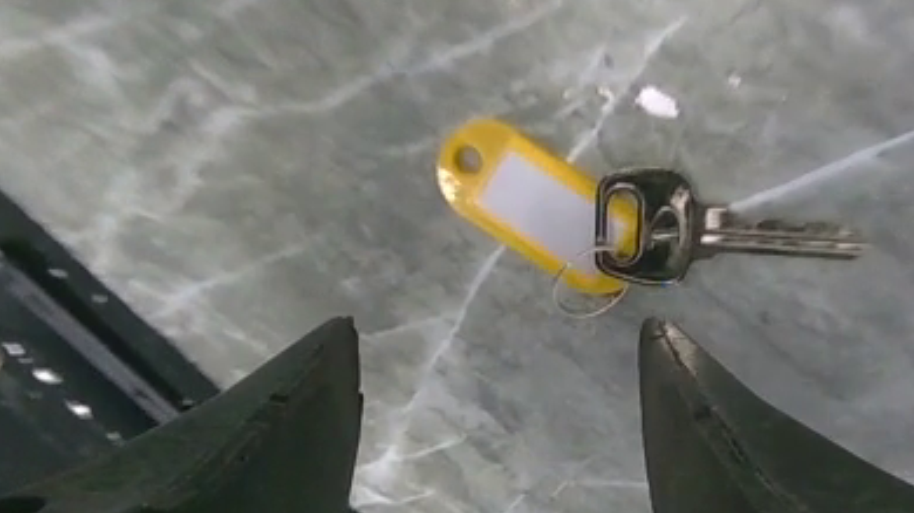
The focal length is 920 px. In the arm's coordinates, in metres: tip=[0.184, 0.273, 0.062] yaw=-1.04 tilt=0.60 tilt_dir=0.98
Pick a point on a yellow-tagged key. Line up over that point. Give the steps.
Yellow-tagged key: pixel (502, 183)
Where the gripper would land: (577, 235)
Gap right in the picture: about -0.016 m
Gap up in the picture: about 0.010 m
Picture right, in the arm's axes = (cos(yaw), sin(yaw)) = (cos(-1.04), sin(-1.04)) = (0.506, -0.862)
Picture up, in the arm's axes = (-sin(yaw), cos(yaw)) = (0.862, 0.506)
Move = gap right * picture right + gap up * picture up = -0.016 * (0.506, -0.862) + 0.010 * (0.862, 0.506) = (0.001, 0.019) m
Goal = tip + move = (0.184, 0.273) + (0.001, 0.019) = (0.185, 0.292) m
Distance to move = sqrt(0.001^2 + 0.019^2) = 0.019 m
Already lined up (within 0.02 m)? 0.019 < 0.02, so yes
